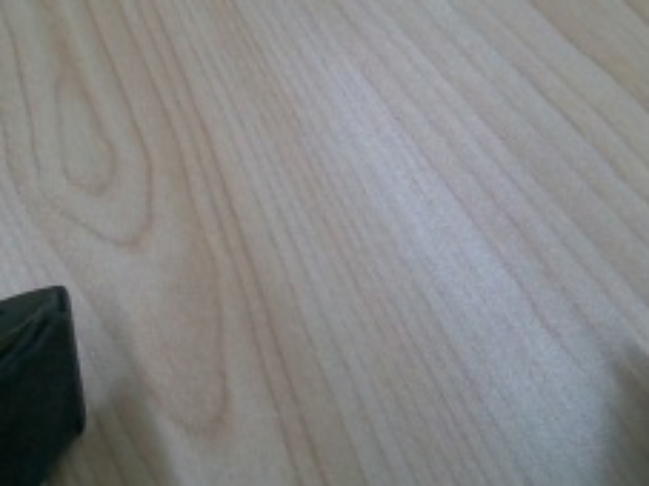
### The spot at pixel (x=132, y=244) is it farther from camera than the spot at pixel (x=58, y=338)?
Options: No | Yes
Yes

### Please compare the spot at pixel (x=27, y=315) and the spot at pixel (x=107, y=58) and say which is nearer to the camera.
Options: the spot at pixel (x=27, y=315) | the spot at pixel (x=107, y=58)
the spot at pixel (x=27, y=315)

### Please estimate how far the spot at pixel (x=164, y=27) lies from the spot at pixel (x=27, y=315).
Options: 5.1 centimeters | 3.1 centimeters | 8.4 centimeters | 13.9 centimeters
8.4 centimeters

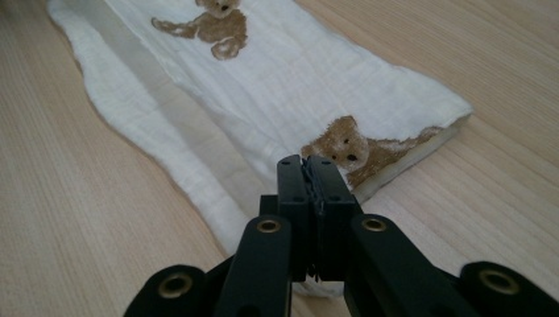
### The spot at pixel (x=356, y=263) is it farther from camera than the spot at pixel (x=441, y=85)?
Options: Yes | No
No

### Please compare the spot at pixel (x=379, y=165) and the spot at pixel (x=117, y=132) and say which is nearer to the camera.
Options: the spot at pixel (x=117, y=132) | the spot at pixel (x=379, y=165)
the spot at pixel (x=379, y=165)

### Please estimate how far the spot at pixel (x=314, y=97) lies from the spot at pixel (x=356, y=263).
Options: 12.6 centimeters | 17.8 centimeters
12.6 centimeters

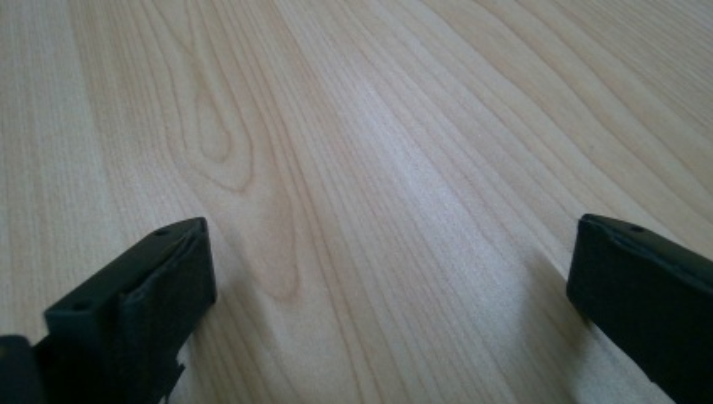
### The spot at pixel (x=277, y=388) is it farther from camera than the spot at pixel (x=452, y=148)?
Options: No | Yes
No

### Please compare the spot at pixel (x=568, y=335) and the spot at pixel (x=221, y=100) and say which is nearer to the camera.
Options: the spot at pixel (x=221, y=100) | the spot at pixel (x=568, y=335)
the spot at pixel (x=568, y=335)

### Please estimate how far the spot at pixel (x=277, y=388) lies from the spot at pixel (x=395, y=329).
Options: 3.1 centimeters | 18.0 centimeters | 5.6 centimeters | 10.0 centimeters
3.1 centimeters

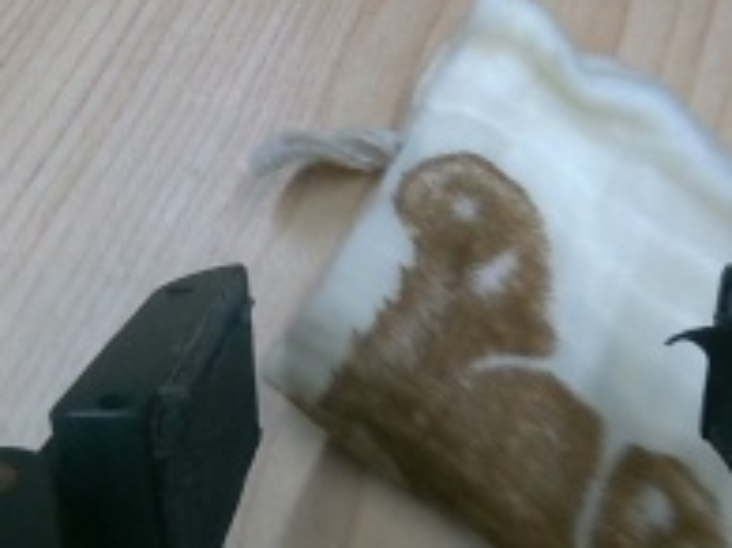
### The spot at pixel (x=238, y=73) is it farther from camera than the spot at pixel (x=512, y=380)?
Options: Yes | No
Yes

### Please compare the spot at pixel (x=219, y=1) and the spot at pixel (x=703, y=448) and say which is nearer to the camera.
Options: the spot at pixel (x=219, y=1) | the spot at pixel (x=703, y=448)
the spot at pixel (x=703, y=448)

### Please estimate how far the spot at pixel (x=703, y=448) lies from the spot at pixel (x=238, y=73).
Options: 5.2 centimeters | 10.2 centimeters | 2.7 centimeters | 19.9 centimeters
10.2 centimeters

